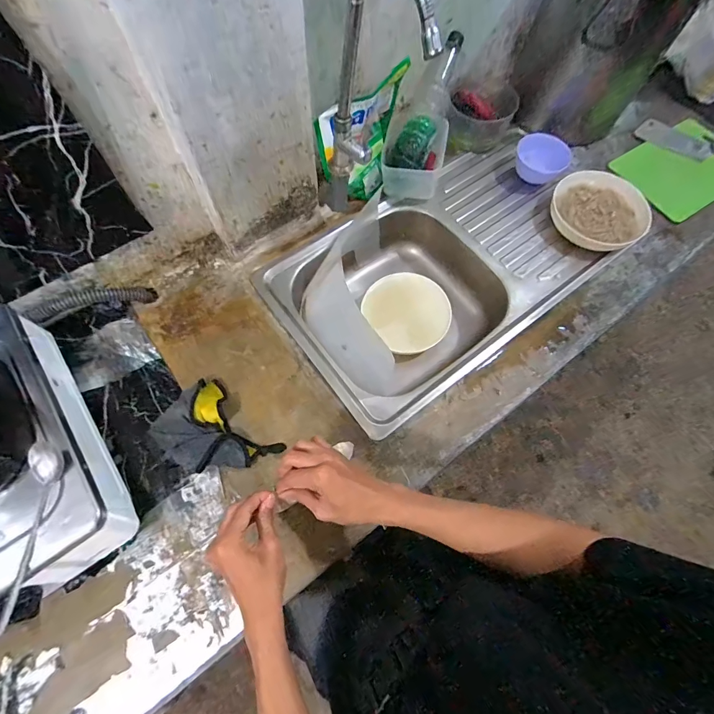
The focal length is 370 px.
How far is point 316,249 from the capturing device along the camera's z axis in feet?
2.37

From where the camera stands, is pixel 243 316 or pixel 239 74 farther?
pixel 243 316

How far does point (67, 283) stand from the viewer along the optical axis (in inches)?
24.05

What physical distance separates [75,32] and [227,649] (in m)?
0.77

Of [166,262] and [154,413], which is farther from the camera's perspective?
[166,262]

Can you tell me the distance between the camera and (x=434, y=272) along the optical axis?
820 mm

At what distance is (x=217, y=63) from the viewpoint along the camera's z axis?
0.44 metres

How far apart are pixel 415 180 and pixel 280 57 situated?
1.158ft

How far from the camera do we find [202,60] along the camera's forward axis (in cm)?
43.0

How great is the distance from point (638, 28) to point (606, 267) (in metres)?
0.43

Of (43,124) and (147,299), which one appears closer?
(43,124)

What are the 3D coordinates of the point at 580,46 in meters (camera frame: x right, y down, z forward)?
(0.397, -0.552, 0.666)

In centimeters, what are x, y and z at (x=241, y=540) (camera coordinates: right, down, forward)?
(-12.3, 19.5, 39.7)

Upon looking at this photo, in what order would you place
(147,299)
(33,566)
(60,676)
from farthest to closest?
(147,299)
(60,676)
(33,566)

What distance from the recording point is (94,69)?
43.7 centimetres

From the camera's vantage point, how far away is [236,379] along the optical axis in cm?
63.4

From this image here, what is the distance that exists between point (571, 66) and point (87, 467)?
1033 millimetres

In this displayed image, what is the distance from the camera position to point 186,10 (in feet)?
1.27

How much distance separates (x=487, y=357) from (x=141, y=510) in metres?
0.60

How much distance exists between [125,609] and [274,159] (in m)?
0.69

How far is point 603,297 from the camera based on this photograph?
686mm

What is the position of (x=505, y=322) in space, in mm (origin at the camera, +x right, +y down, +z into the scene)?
(276, -64, 693)

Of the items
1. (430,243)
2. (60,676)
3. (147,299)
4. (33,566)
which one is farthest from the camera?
(430,243)
